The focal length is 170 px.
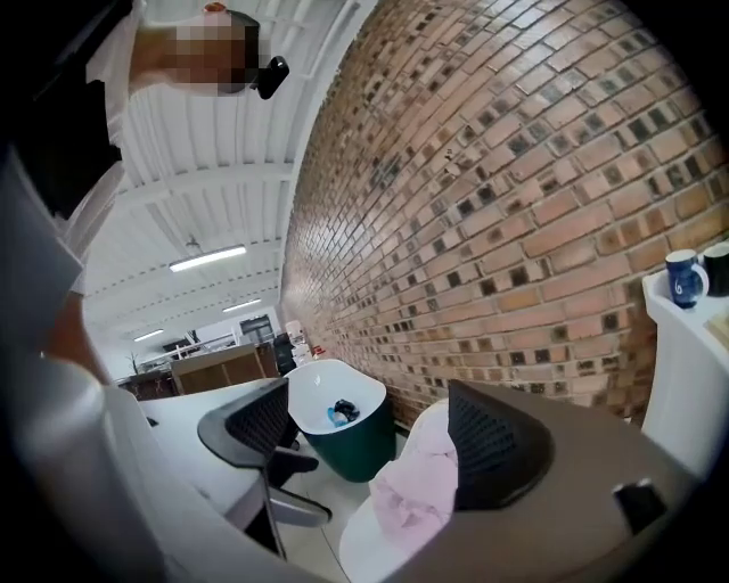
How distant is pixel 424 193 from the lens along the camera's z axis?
0.542m

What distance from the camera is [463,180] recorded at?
42.3 centimetres

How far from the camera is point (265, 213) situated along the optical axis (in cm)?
229.5

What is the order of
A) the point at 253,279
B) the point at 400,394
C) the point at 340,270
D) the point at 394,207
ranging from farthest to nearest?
the point at 253,279, the point at 340,270, the point at 400,394, the point at 394,207

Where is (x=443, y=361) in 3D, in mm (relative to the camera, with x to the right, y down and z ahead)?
(329, 283, 677)

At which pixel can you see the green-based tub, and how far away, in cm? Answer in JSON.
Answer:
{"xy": [309, 388], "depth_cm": 161.3}

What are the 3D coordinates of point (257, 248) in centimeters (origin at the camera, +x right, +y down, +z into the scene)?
(-214.1, -92.4, 299.9)

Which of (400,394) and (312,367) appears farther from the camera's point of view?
(312,367)

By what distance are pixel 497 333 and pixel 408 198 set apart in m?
0.572

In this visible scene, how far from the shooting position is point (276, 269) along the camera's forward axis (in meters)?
4.393

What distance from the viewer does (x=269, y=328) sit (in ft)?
18.841

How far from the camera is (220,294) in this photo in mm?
4041

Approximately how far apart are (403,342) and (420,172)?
0.763 metres

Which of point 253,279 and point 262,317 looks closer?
point 253,279

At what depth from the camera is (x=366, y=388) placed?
127.3cm

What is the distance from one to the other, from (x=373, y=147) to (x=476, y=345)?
3.074 feet

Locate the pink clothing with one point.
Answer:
[415, 484]

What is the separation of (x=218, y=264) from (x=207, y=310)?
303.0 cm

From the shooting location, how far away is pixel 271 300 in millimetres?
5820
